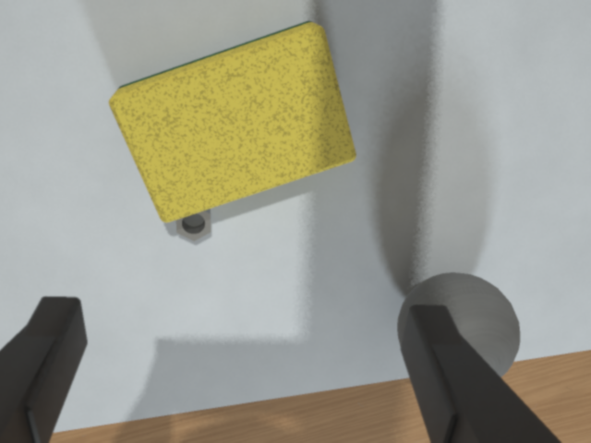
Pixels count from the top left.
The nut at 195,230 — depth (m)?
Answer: 0.255 metres
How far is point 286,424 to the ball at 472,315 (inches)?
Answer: 5.4 inches
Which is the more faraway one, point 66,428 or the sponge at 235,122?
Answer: Point 66,428
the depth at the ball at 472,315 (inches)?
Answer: 9.7 inches
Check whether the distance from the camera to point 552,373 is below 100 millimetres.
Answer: Nope
